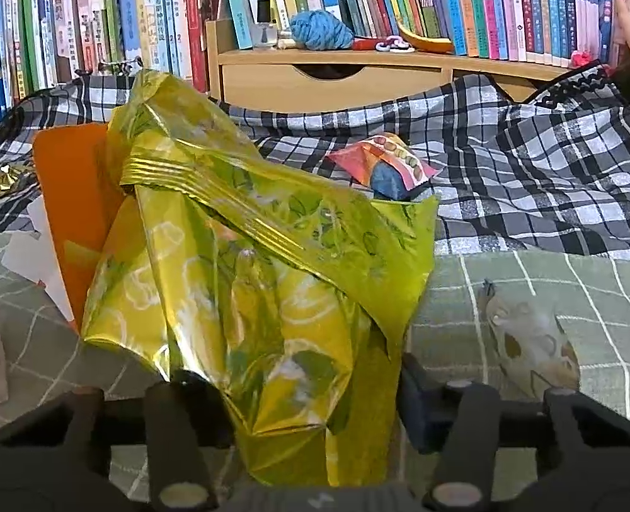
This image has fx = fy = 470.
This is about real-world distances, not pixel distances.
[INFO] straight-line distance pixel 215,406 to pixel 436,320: 13.3 cm
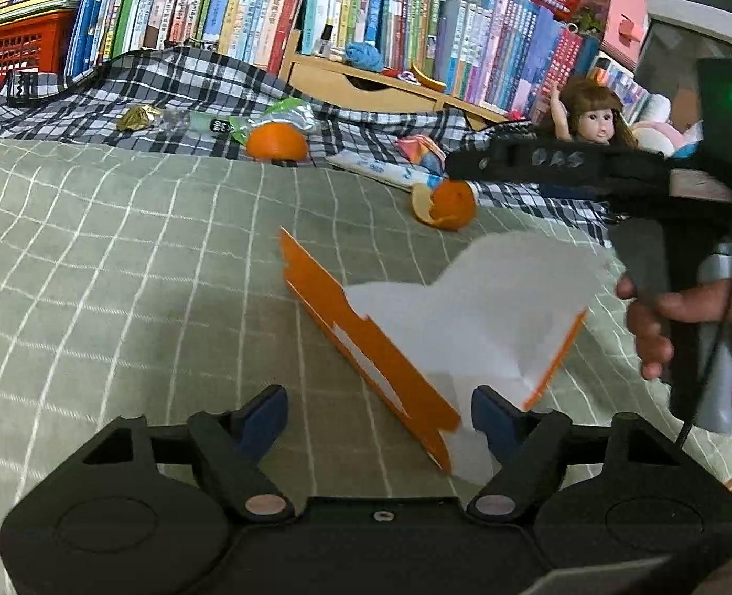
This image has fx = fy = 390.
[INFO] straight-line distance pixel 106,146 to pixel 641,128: 79.2 cm
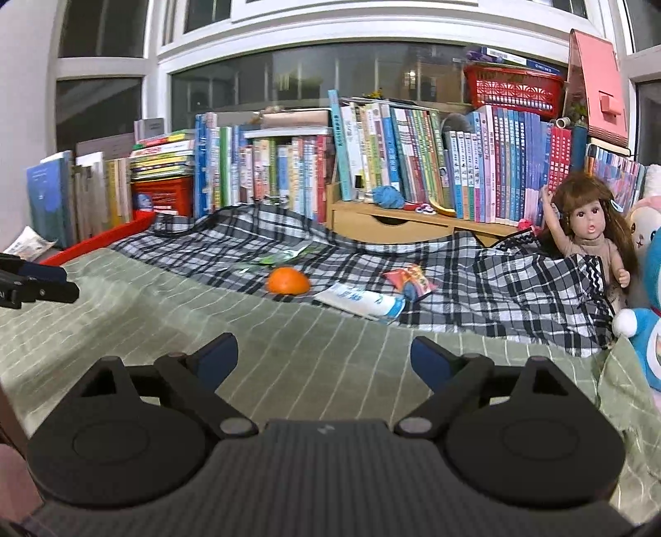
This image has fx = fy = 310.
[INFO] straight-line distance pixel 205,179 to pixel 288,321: 49.2 cm
